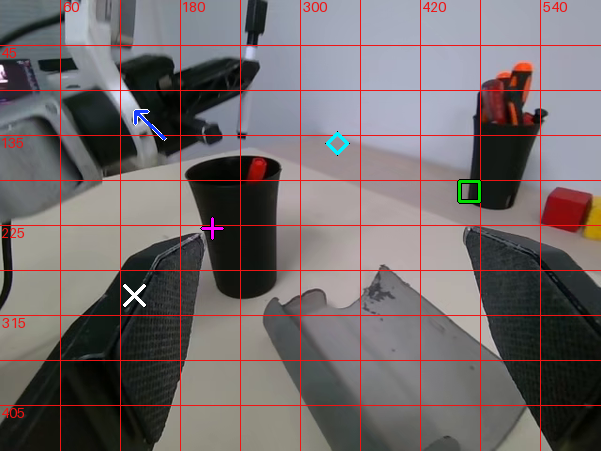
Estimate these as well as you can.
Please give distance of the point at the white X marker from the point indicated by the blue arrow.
Approximately 18.1 centimeters.
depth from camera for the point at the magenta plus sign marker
Approximately 29.9 centimeters.
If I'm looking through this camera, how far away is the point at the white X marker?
Approximately 6.6 centimeters.
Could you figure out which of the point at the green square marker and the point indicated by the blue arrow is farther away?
The point at the green square marker.
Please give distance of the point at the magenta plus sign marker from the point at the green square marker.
Approximately 37.5 centimeters.
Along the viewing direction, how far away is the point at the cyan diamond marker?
Approximately 80.4 centimeters.
